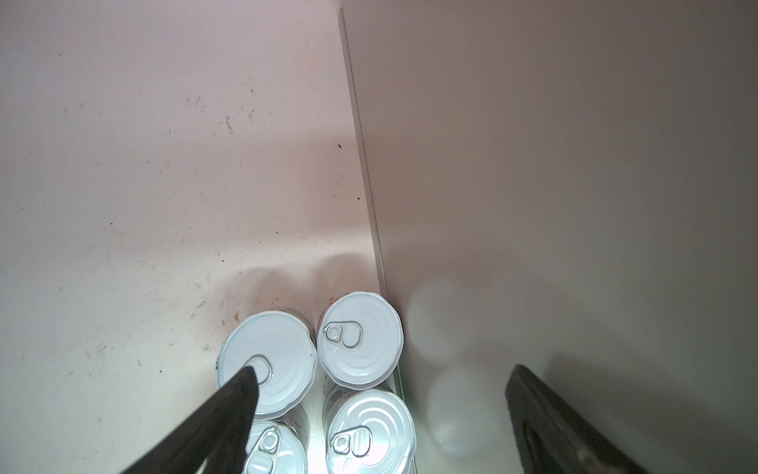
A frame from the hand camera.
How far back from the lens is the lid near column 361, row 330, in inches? 9.1 inches
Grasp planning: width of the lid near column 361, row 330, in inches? 2.9 inches
